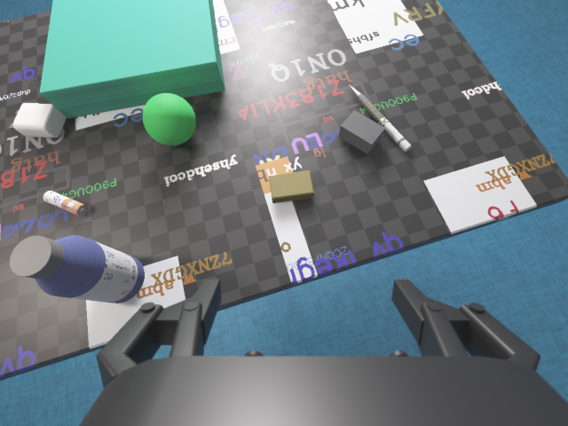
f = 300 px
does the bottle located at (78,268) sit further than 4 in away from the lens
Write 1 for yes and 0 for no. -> 1
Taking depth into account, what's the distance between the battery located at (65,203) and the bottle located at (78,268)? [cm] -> 15.3 cm
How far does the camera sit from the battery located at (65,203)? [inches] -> 13.7 in
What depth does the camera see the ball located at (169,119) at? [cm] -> 33.4 cm
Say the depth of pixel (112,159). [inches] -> 15.0 in
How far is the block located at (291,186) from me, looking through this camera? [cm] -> 33.9 cm
